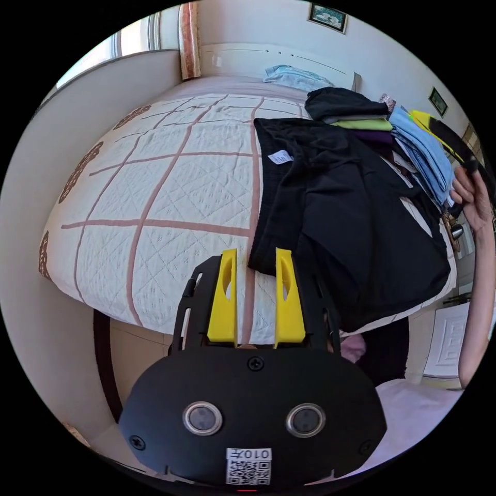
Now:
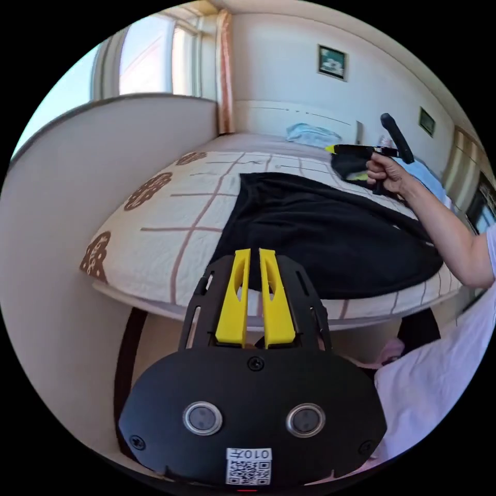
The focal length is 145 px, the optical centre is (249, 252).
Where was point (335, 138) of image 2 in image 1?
[324, 83]
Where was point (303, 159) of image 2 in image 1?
[269, 99]
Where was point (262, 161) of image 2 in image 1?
[206, 104]
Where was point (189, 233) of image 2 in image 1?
[84, 228]
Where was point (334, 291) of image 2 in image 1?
hidden
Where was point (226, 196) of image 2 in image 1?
[131, 164]
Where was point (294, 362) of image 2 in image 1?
on the gripper
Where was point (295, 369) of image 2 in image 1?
on the gripper
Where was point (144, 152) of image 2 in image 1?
[78, 129]
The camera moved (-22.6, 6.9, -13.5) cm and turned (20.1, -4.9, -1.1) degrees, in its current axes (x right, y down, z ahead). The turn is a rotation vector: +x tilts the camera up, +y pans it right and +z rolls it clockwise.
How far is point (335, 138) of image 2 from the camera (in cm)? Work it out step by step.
Same point in image 1: (324, 83)
Lens distortion: too large to triangulate
Depth ≈ 145.5 cm
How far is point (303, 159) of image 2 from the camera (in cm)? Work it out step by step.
Same point in image 1: (269, 99)
Lens distortion: too large to triangulate
Depth ≈ 93.0 cm
